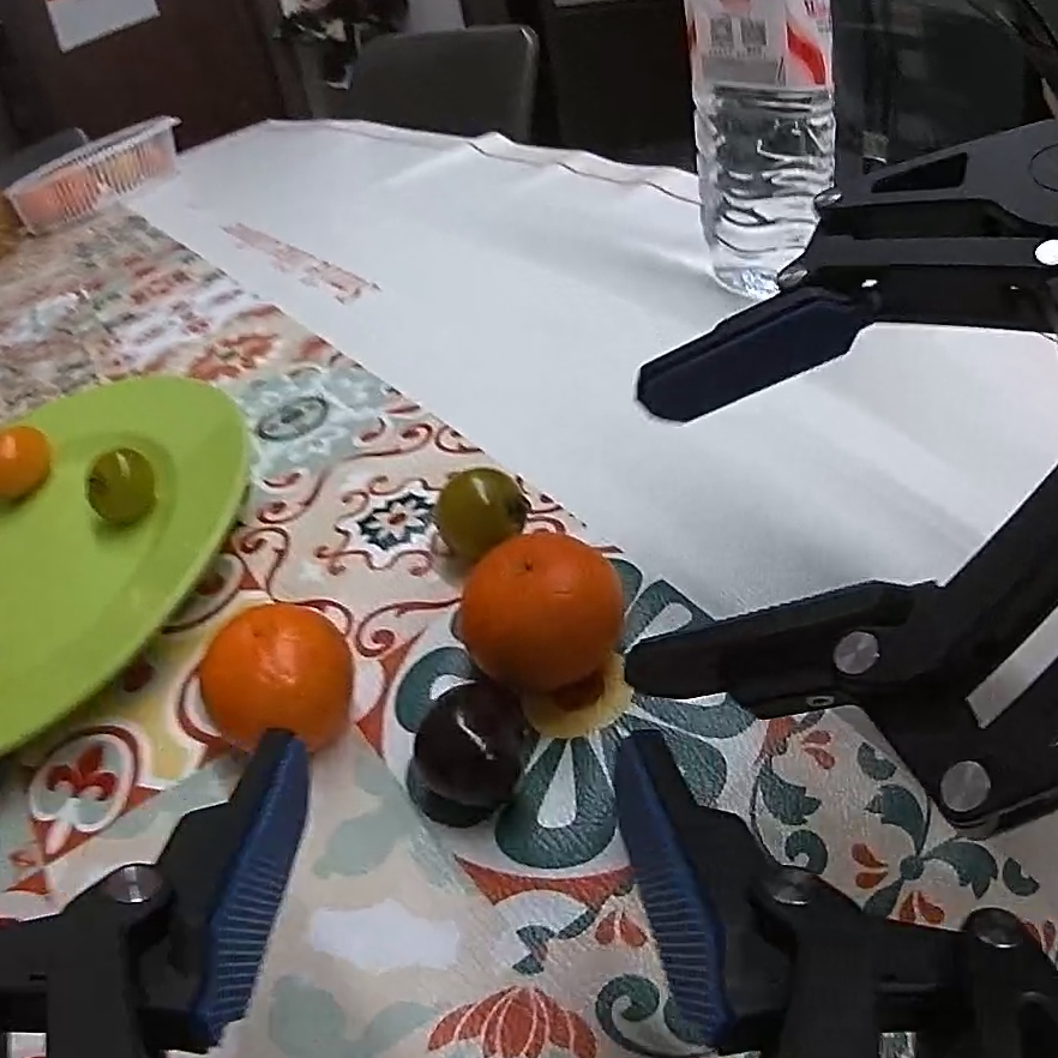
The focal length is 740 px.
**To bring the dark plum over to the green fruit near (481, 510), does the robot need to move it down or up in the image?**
up

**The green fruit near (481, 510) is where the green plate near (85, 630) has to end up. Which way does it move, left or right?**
right

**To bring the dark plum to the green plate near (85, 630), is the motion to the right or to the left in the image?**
left

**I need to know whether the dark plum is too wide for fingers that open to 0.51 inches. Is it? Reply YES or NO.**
YES

